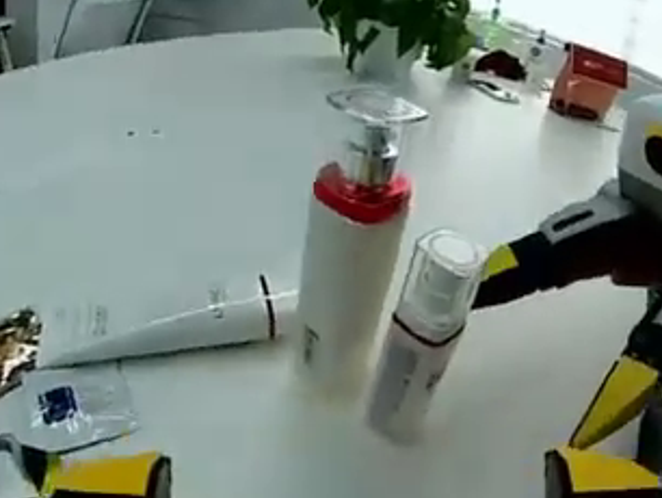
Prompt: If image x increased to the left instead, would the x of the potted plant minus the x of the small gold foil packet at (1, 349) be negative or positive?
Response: negative

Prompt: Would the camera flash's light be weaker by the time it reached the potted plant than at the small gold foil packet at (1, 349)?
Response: yes

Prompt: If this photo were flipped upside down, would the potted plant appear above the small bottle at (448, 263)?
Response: no

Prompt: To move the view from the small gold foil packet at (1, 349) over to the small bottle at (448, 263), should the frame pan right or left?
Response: right

